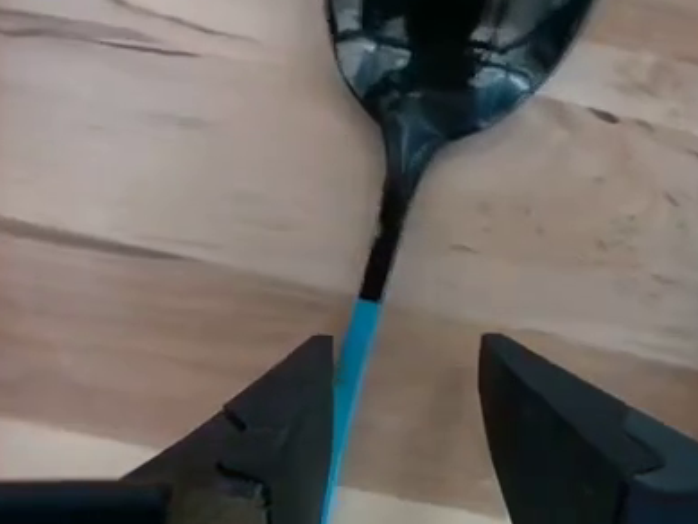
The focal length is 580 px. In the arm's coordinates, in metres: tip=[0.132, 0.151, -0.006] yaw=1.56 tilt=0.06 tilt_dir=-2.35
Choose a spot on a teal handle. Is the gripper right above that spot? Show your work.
Teal handle: pixel (352, 356)
Spot straight below the gripper: (411, 320)
Gap right in the picture ≈ -0.012 m
Gap up in the picture ≈ -0.005 m
Picture right, in the arm's axes = (cos(yaw), sin(yaw)) = (cos(1.56), sin(1.56)) = (0.011, 1.000)
Picture up, in the arm's axes = (-sin(yaw), cos(yaw)) = (-1.000, 0.011)
Move = gap right · picture right + gap up · picture up = -0.012 · (0.011, 1.000) + (-0.005) · (-1.000, 0.011) = (0.005, -0.012) m
Target = tip + move = (0.132, 0.151) + (0.005, -0.012) = (0.137, 0.139) m
Distance to move = √(0.005² + (-0.012)²) = 0.013 m
Lined up (within 0.02 m)? 0.013 < 0.02, so yes
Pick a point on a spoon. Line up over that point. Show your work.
Spoon: pixel (465, 15)
Spot straight below the gripper: (411, 320)
Gap right in the picture ≈ 0.007 m
Gap up in the picture ≈ 0.060 m
Picture right, in the arm's axes = (cos(yaw), sin(yaw)) = (cos(1.56), sin(1.56)) = (0.011, 1.000)
Picture up, in the arm's axes = (-sin(yaw), cos(yaw)) = (-1.000, 0.011)
Move = gap right · picture right + gap up · picture up = 0.007 · (0.011, 1.000) + 0.060 · (-1.000, 0.011) = (-0.060, 0.008) m
Target = tip + move = (0.132, 0.151) + (-0.060, 0.008) = (0.072, 0.159) m
Distance to move = √((-0.060)² + 0.008²) = 0.061 m
Lined up to begin with (within 0.02 m)? 0.061 ≥ 0.02, so no
